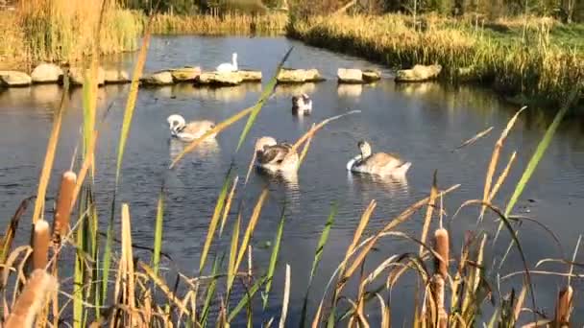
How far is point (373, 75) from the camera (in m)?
14.36
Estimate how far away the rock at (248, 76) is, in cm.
1414.1
